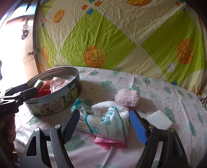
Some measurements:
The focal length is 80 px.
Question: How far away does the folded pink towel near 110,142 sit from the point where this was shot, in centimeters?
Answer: Roughly 12.0 centimeters.

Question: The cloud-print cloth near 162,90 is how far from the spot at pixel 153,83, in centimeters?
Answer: Best guess: 6.5 centimeters.

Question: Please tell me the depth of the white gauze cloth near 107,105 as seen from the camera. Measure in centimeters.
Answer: 16.2 centimeters from the camera.

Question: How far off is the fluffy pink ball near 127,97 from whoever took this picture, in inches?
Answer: Somewhere near 8.0 inches.

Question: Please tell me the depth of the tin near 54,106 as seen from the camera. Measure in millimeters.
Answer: Roughly 181 millimeters from the viewpoint.

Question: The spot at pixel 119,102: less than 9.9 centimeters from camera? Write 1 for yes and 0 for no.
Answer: 0

